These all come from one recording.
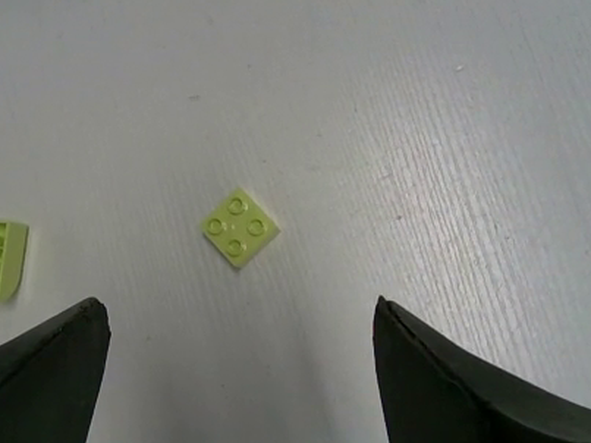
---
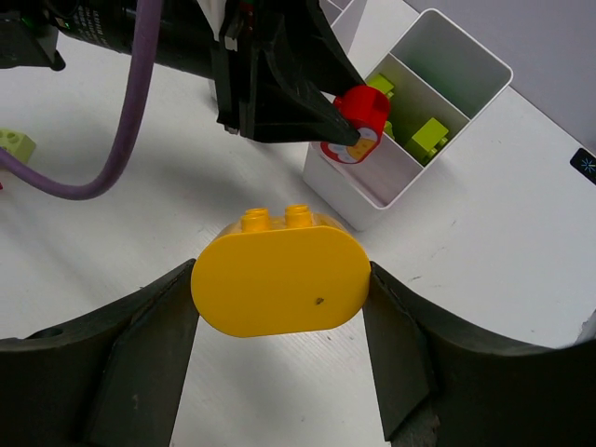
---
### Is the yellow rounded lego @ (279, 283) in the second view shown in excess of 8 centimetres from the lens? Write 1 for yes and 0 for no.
1

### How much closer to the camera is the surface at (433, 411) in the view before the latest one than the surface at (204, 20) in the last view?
10.6 centimetres

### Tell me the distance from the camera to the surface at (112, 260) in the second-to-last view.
33.7 centimetres

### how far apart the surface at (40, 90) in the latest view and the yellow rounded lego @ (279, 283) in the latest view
42.0 centimetres

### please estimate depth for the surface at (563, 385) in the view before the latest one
30.4 centimetres

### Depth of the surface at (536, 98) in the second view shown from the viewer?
45.7 centimetres

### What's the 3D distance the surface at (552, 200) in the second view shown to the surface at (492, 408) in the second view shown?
46.2 centimetres

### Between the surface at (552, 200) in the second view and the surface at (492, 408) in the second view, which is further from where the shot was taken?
the surface at (552, 200) in the second view

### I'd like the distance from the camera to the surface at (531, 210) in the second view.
41.8 centimetres

